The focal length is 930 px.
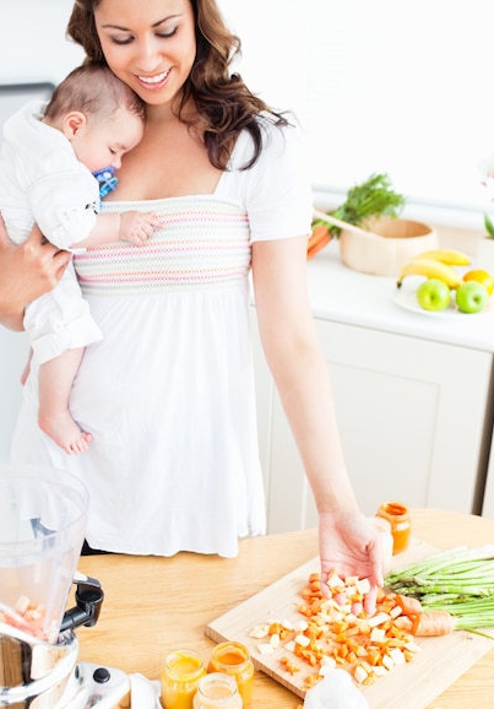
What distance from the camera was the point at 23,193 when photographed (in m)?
1.52

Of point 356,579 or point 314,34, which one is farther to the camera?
point 314,34

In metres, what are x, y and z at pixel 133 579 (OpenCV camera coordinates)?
(-0.18, 0.35, 1.43)

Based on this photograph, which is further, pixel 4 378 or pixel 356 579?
pixel 4 378

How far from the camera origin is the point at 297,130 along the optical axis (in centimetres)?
151

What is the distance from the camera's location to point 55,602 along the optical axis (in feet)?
3.33

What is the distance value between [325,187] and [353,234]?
466mm

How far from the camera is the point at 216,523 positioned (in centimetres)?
154

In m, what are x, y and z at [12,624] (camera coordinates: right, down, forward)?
(-0.24, 0.28, 0.97)

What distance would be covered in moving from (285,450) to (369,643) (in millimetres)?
1439

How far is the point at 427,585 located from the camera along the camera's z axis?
1.39m

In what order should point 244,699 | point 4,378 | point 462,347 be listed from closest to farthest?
point 244,699 → point 462,347 → point 4,378

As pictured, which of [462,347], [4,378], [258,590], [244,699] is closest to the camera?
[244,699]

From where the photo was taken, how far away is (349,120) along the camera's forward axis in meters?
3.11

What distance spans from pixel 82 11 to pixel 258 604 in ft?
3.18

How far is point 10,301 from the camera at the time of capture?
1564mm

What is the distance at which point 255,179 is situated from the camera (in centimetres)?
147

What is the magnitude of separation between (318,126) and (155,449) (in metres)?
1.90

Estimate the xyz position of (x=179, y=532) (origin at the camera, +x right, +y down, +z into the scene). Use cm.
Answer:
(-11, 30, 156)

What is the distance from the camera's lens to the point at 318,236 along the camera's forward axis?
9.44ft

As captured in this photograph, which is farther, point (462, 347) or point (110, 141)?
point (462, 347)

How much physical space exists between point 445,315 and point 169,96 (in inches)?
46.8

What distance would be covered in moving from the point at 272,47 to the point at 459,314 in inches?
47.1
